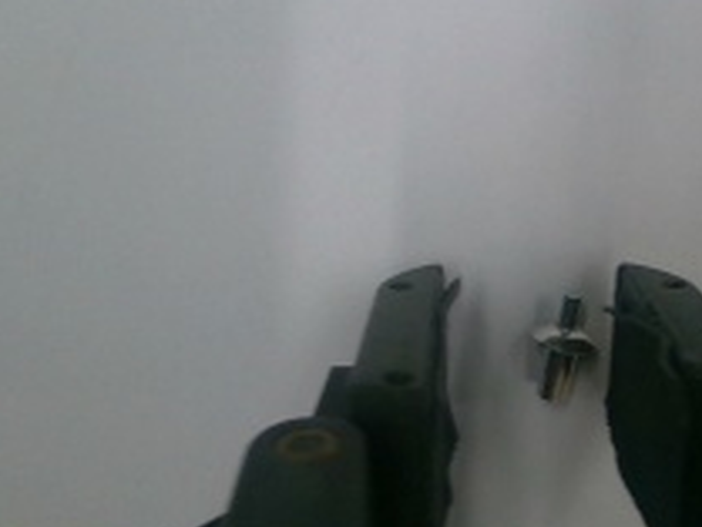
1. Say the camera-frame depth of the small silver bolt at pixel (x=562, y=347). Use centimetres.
10.5 centimeters
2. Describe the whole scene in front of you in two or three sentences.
My two dark gripper fingers are open over a plain, pale grey surface. A small, shiny metal piece lies between them, nearer to the right finger. The rest of the view is empty and slightly blurry.
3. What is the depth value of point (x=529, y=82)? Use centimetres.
10.6 centimeters
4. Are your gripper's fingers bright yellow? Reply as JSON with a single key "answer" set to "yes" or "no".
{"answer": "no"}
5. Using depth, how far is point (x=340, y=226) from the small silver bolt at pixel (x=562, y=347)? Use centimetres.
3.8 centimeters
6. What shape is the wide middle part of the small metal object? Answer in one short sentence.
It is a round, disc-like flange.
